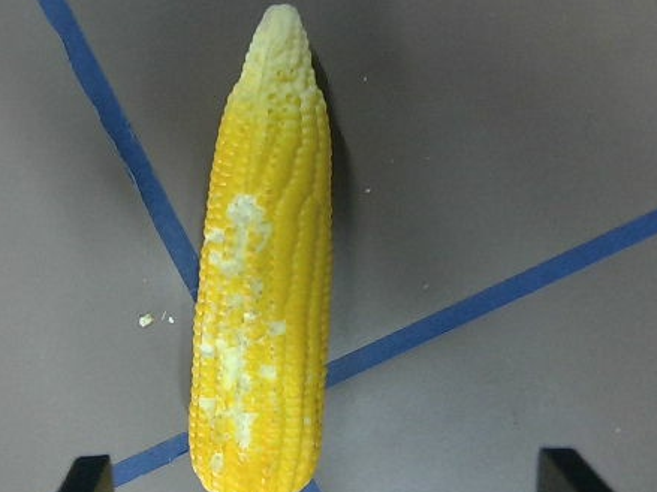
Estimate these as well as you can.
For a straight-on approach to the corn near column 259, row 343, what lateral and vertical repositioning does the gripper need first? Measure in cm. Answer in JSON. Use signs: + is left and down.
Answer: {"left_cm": 1.5, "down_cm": -0.4}
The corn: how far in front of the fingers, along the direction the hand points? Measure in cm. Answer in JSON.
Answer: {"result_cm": 8.4}
